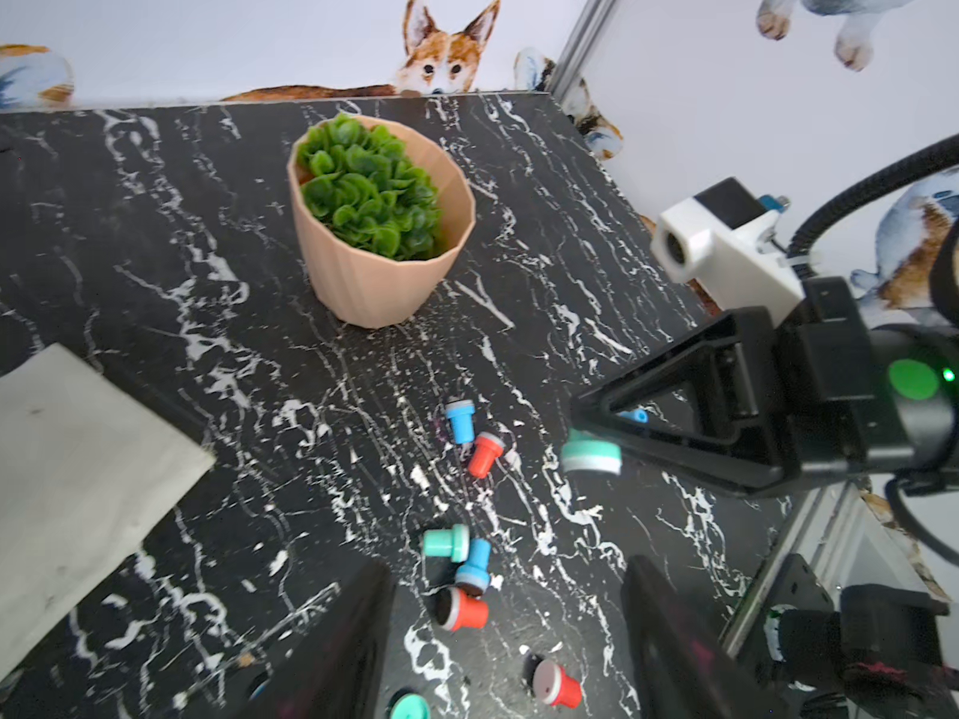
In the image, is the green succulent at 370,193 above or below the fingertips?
In the image, the green succulent at 370,193 is above the fingertips.
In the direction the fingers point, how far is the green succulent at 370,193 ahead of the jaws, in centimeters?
24 cm.
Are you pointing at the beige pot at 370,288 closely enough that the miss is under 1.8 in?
no
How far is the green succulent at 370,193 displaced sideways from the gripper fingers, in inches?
4 in left to line up with the green succulent at 370,193.
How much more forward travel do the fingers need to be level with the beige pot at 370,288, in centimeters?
Around 23 cm forward.
